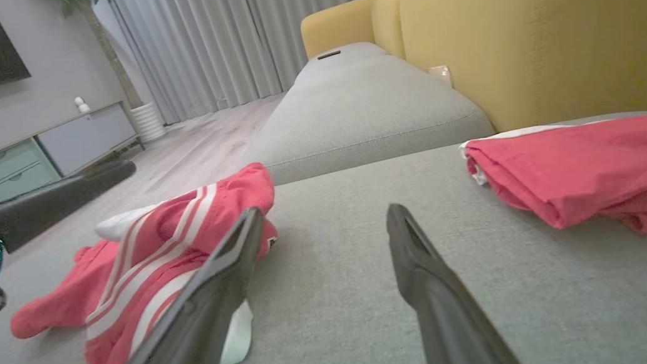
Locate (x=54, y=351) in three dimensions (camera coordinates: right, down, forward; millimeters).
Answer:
(-233, 147, 251)

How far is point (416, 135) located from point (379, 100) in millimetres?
175

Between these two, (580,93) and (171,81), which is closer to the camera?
(580,93)

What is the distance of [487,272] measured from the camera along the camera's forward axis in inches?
8.14

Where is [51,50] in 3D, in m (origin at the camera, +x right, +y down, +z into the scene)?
(-2.416, -1.170, 2.656)

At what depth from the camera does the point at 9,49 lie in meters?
2.20

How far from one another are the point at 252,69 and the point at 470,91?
3.43 meters

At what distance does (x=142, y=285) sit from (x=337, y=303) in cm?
13.5

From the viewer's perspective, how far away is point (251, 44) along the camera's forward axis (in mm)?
3613

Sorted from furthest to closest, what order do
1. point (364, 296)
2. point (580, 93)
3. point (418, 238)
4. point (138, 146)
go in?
point (138, 146) → point (580, 93) → point (364, 296) → point (418, 238)

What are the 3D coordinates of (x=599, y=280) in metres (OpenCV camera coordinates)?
(0.167, 0.060, 0.181)

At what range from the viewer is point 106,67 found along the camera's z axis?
3244 millimetres

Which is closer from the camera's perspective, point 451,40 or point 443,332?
point 443,332

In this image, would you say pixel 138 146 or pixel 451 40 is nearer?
pixel 451 40

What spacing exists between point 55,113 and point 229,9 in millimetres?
2036

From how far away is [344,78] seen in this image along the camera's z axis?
3.597 ft

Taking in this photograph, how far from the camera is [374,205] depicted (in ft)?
1.03

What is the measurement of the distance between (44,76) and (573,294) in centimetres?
359.3

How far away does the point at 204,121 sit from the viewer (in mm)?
3565

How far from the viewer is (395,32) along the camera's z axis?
157.9 centimetres

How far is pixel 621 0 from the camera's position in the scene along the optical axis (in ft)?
1.42

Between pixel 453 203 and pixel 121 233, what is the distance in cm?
27.9

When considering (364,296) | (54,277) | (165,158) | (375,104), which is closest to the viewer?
(364,296)
